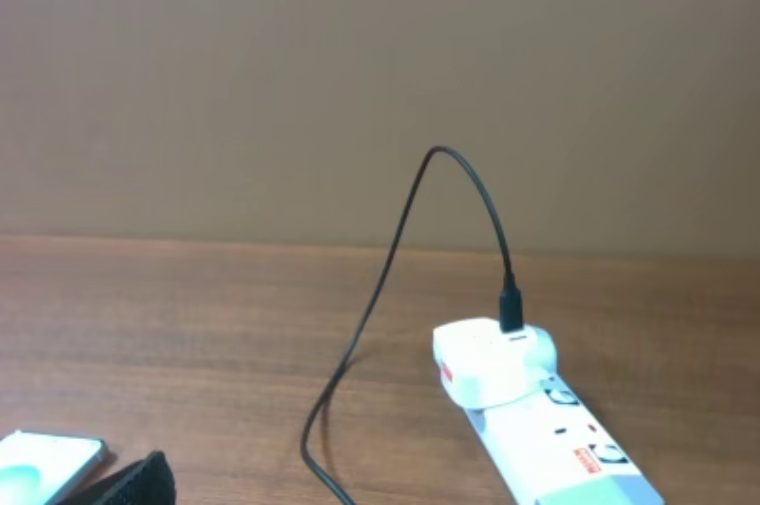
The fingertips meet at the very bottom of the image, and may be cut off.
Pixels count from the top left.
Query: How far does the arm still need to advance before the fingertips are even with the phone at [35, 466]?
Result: Around 19.7 cm
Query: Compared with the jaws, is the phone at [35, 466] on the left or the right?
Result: Left
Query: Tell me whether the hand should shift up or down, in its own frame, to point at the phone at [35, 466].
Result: Down
